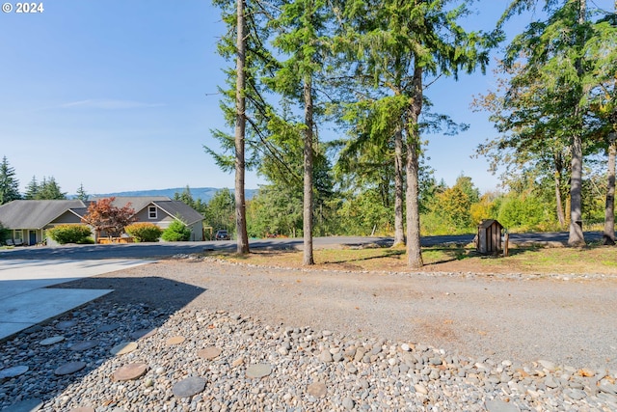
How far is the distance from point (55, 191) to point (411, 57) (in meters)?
72.4

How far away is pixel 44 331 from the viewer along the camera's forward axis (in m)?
3.56

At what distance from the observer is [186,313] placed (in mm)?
4219

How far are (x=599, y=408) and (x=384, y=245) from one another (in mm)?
10781

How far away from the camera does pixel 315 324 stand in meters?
3.81

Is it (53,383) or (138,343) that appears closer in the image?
(53,383)

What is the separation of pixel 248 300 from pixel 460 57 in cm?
777

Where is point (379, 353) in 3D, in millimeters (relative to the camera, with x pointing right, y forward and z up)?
(790, 3105, -1645)

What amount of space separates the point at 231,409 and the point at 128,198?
37.7 m

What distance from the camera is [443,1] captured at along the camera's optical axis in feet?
25.4

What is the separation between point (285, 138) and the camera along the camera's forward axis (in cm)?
815

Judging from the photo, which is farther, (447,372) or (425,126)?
(425,126)

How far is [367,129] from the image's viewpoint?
25.8 ft

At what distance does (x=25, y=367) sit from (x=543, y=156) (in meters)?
23.0

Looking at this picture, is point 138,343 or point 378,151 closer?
point 138,343

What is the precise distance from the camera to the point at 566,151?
50.3 feet

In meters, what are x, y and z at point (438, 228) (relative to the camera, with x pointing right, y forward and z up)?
(13.53, 29.05, -2.31)

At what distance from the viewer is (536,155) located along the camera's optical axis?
17.2 meters

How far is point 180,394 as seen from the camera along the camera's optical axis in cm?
246

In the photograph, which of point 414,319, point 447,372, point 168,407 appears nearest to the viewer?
point 168,407

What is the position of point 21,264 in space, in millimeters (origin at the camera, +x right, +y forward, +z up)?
(-8877, 8617, -1820)

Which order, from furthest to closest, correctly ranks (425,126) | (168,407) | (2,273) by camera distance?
(425,126) → (2,273) → (168,407)

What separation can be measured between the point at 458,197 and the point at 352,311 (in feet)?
96.9
